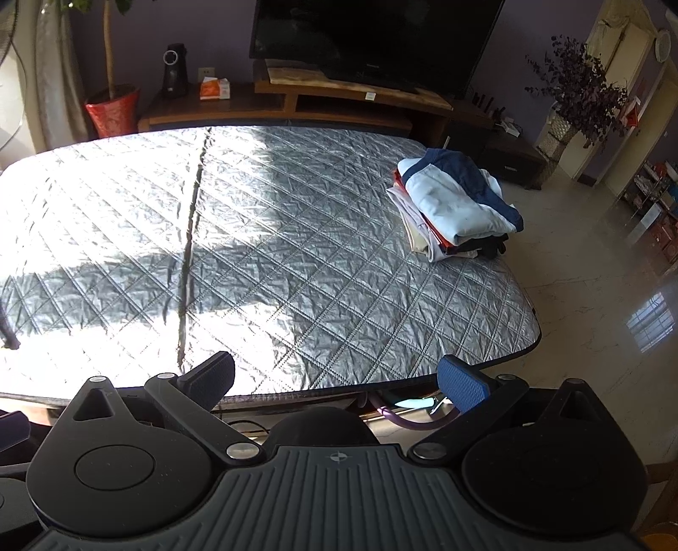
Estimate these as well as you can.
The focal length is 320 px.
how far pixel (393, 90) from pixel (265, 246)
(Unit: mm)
1066 mm.

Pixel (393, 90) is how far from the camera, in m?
1.158 m.

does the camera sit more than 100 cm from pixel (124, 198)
No.

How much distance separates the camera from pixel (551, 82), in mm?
1406 mm.

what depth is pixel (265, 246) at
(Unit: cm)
50.1 cm.

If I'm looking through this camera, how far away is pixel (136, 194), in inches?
20.3 in.

